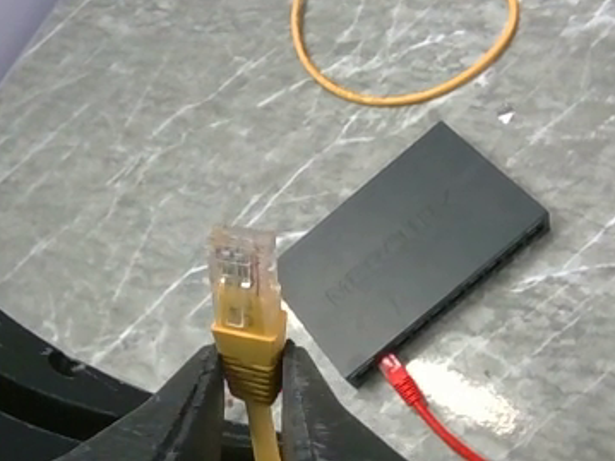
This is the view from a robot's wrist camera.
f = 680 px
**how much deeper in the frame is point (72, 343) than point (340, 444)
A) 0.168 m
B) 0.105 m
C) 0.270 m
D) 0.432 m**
D)

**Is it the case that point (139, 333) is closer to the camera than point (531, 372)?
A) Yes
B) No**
B)

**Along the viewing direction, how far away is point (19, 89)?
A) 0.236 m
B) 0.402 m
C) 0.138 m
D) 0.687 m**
D)

